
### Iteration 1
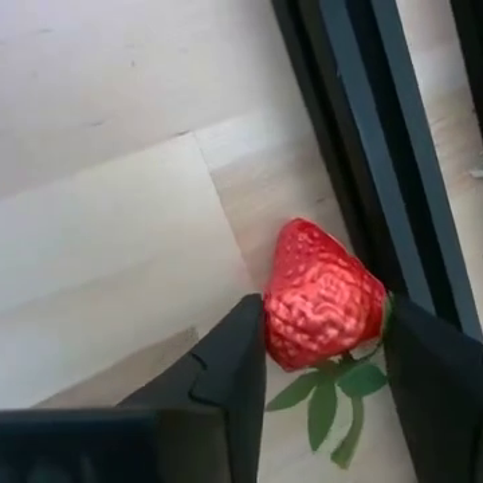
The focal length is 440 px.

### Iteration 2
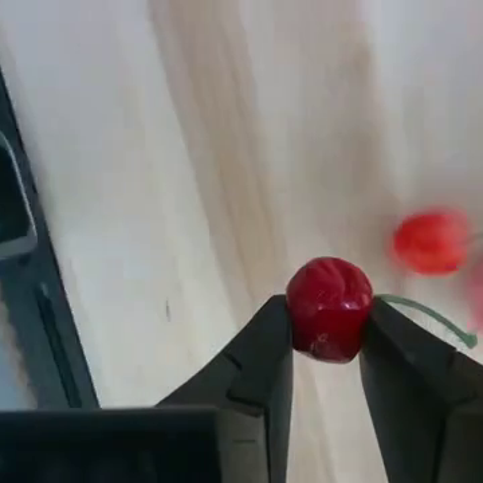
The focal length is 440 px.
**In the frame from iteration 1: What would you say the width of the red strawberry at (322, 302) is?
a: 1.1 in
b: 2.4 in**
a

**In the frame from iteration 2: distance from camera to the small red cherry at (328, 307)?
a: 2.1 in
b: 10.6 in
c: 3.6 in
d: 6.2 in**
c

